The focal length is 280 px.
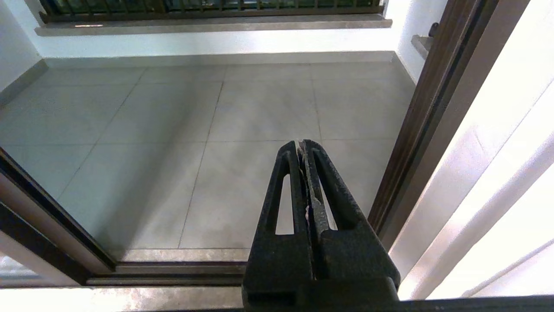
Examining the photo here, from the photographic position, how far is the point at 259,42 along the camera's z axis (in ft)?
6.163

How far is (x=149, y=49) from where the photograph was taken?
6.221ft

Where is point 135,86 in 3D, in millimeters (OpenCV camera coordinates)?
(-877, -435, 1713)

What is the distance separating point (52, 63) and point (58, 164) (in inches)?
40.64

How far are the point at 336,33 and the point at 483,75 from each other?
1.658 m

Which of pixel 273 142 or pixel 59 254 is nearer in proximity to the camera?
pixel 59 254

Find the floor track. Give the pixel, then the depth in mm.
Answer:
[173, 269], 952 mm

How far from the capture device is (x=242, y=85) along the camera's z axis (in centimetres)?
168.7

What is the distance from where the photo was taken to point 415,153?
20.52 inches

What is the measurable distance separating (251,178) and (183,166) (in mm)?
329

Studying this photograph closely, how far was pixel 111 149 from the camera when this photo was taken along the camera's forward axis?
1.370 m

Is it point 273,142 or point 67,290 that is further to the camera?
point 273,142

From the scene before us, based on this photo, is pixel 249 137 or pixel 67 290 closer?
pixel 67 290

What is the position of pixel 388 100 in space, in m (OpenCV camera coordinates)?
(0.628, -0.315, 1.560)

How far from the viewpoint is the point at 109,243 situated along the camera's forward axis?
1.036 metres

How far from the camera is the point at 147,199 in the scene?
3.843ft

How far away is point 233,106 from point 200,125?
0.741ft

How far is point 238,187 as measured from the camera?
119.8 centimetres
